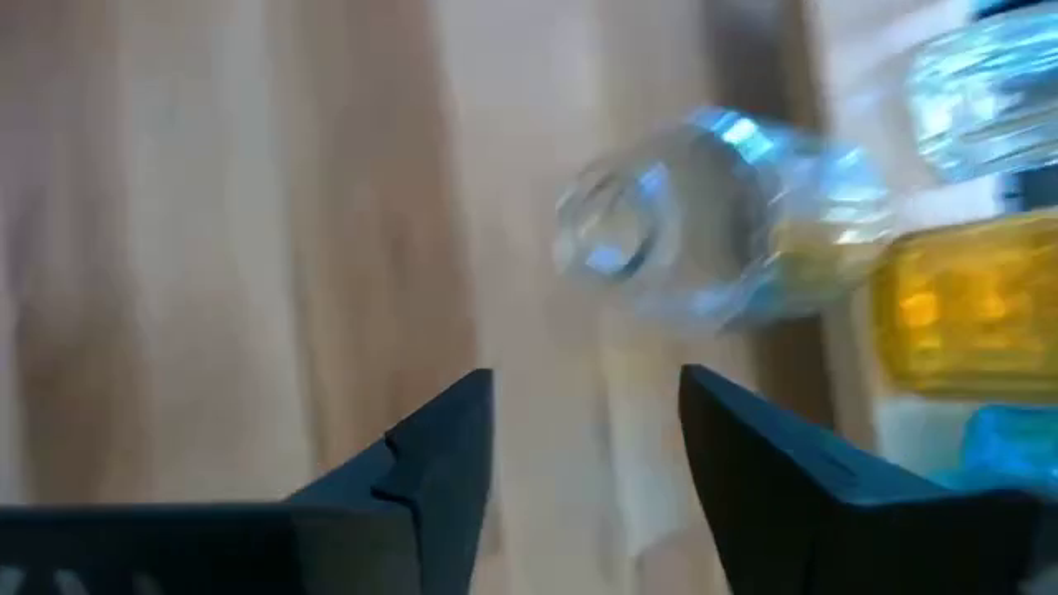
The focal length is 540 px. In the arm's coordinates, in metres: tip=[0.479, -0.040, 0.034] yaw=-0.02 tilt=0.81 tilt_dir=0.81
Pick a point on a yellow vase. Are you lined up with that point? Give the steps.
Yellow vase: pixel (964, 281)
Where the gripper would land if it went straight down: (492, 394)
Offset right in the image ≈ 0.125 m
Offset up in the image ≈ 0.035 m
Image right, in the arm's axes = (cos(yaw), sin(yaw)) = (cos(-0.02), sin(-0.02)) = (1.000, -0.020)
Image up, in the arm's axes = (-sin(yaw), cos(yaw)) = (0.020, 1.000)
Move = offset right · image right + offset up · image up = 0.125 · (1.000, -0.020) + 0.035 · (0.020, 1.000) = (0.126, 0.033) m
New position = tip + move = (0.479, -0.040) + (0.126, 0.033) = (0.605, -0.007) m
Distance to move = √(0.126² + 0.033²) = 0.130 m
Lined up (within 0.02 m)? 0.130 ≥ 0.02, so no
